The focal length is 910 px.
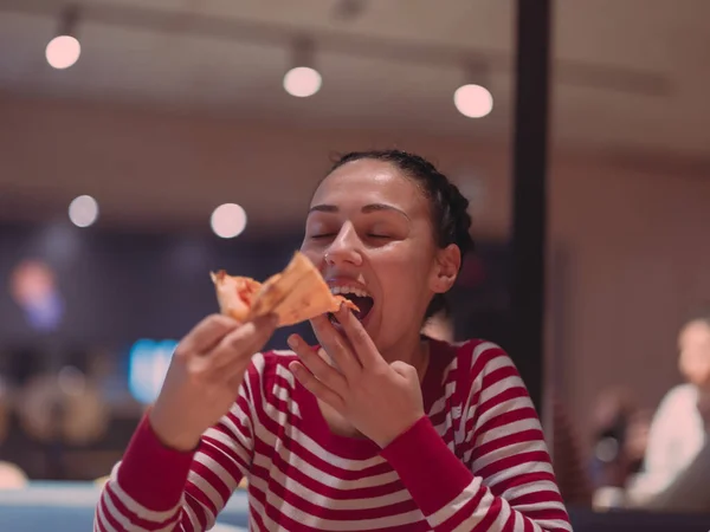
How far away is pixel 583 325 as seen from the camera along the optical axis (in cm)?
712

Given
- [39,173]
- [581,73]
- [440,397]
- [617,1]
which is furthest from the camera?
[39,173]

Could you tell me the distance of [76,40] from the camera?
4.34 meters

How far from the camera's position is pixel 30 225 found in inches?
253

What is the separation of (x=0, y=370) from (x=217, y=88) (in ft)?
7.97

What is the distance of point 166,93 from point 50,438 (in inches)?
93.5

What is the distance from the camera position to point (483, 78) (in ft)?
18.0

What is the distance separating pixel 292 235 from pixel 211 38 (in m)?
2.16

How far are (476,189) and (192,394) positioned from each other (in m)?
6.30

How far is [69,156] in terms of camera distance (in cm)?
636

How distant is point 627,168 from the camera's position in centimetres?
718

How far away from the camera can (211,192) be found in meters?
6.62

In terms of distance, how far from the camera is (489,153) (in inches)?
277

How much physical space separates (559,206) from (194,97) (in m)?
2.93

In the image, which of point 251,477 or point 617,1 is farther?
point 617,1

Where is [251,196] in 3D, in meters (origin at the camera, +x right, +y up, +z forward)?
(-0.76, 0.51, 6.71)

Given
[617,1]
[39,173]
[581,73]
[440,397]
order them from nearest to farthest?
[440,397], [617,1], [581,73], [39,173]

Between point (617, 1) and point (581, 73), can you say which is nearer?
point (617, 1)

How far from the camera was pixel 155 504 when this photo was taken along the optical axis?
0.91 m

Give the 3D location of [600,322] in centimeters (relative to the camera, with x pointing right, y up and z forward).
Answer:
(193, -44, 717)

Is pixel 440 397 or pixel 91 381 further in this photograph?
pixel 91 381

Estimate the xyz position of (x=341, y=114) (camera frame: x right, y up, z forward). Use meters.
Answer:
(-0.10, 1.07, 6.46)

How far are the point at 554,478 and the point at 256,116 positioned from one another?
571 centimetres
